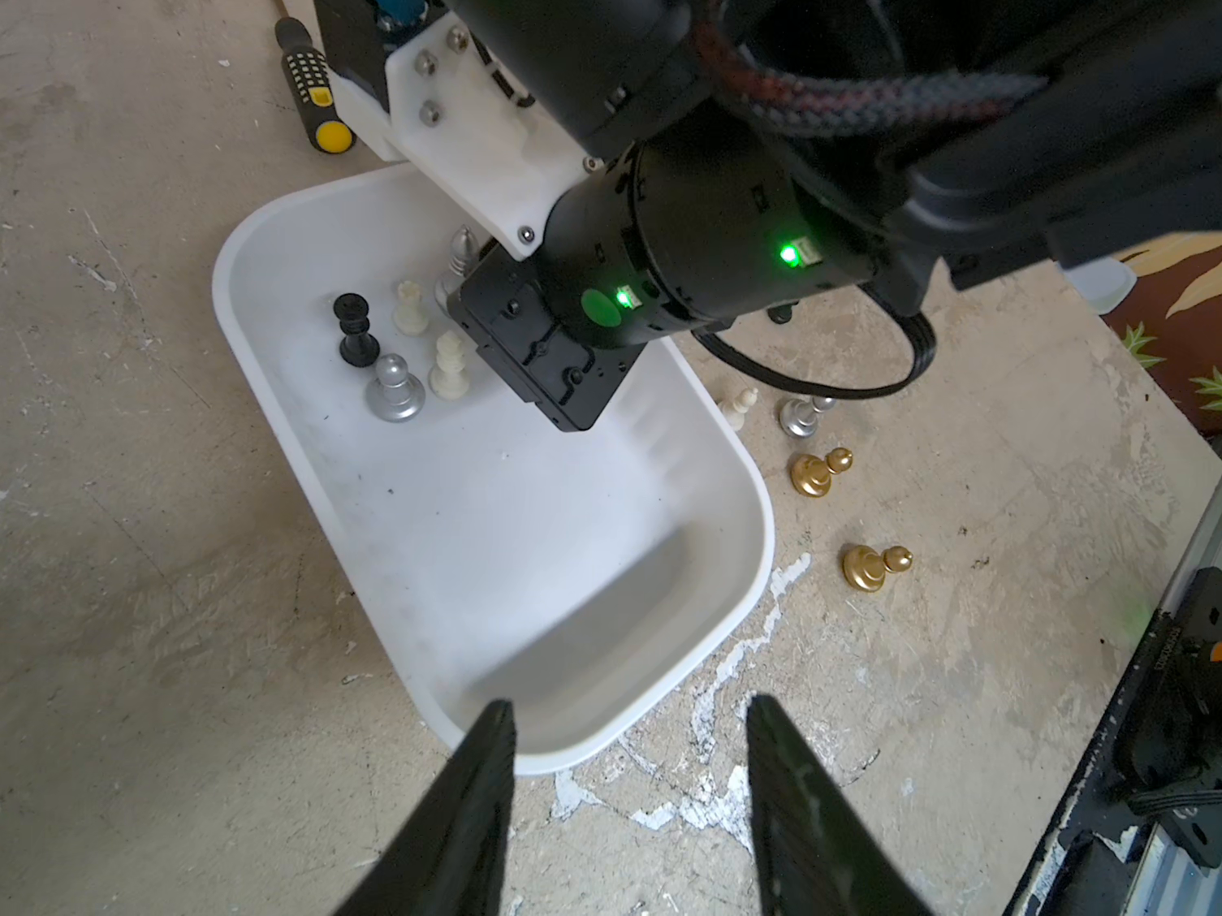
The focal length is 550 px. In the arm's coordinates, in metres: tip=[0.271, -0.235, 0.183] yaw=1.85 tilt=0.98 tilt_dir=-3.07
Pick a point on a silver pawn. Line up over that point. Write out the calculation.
Silver pawn: at (397, 396)
Spot straight below the gripper: (539, 727)
Offset right in the image ≈ -0.075 m
Offset up in the image ≈ 0.135 m
Image right, in the arm's axes = (cos(yaw), sin(yaw)) = (cos(1.85), sin(1.85)) = (-0.276, 0.961)
Image up, in the arm's axes = (-sin(yaw), cos(yaw)) = (-0.961, -0.276)
Move = offset right * image right + offset up * image up = -0.075 * (-0.276, 0.961) + 0.135 * (-0.961, -0.276) = (-0.109, -0.109) m
Goal = tip + move = (0.271, -0.235) + (-0.109, -0.109) = (0.162, -0.344) m
Distance to move = sqrt((-0.109)^2 + (-0.109)^2) = 0.154 m
Lined up to begin with (within 0.02 m)? 0.154 >= 0.02, so no
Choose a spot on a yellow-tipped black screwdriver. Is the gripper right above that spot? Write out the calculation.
Yellow-tipped black screwdriver: at (305, 68)
Spot straight below the gripper: (539, 727)
Offset right in the image ≈ -0.156 m
Offset up in the image ≈ 0.311 m
Image right, in the arm's axes = (cos(yaw), sin(yaw)) = (cos(1.85), sin(1.85)) = (-0.276, 0.961)
Image up, in the arm's axes = (-sin(yaw), cos(yaw)) = (-0.961, -0.276)
Move = offset right * image right + offset up * image up = -0.156 * (-0.276, 0.961) + 0.311 * (-0.961, -0.276) = (-0.256, -0.236) m
Goal = tip + move = (0.271, -0.235) + (-0.256, -0.236) = (0.015, -0.471) m
Distance to move = sqrt((-0.256)^2 + (-0.236)^2) = 0.348 m
Lined up (within 0.02 m)? 0.348 >= 0.02, so no
